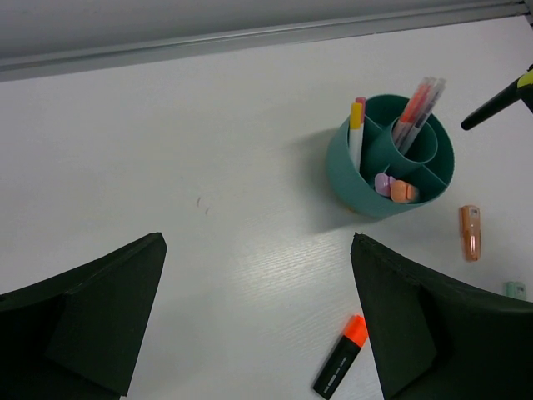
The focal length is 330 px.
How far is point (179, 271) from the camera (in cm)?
39.4
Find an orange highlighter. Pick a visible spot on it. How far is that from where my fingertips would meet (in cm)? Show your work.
Where the fingertips would meet: pixel (254, 240), depth ≈ 14.9 cm
Orange highlighter: pixel (470, 216), depth ≈ 49.3 cm
Ahead = object depth - fingertip depth = 49.3 - 14.9 = 34.4 cm
Right of the fingertips ≈ 31.4 cm
Down from the fingertips ≈ 0.6 cm
Total distance = sqrt(ahead^2 + right^2 + down^2) = sqrt(34.4^2 + 31.4^2 + 0.6^2) = 46.6 cm
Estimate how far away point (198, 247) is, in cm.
40.7
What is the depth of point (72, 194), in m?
0.391
